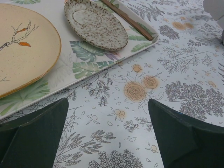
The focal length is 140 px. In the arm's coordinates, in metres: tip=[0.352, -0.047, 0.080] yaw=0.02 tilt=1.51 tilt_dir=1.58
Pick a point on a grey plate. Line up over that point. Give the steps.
Grey plate: pixel (96, 24)
Spot straight below the gripper: (100, 122)
Error right in the picture ≈ -0.022 m
Error up in the picture ≈ 0.213 m
Picture right, in the arm's axes = (cos(yaw), sin(yaw)) = (cos(0.02), sin(0.02)) = (1.000, 0.020)
Picture up, in the arm's axes = (-sin(yaw), cos(yaw)) = (-0.020, 1.000)
Move = error right × picture right + error up × picture up = -0.022 × (1.000, 0.020) + 0.213 × (-0.020, 1.000) = (-0.026, 0.213) m
Goal = tip + move = (0.352, -0.047) + (-0.026, 0.213) = (0.326, 0.166) m
Length of the move = √((-0.026)² + 0.213²) = 0.215 m
Already lined up (within 0.02 m)? 0.215 ≥ 0.02, so no
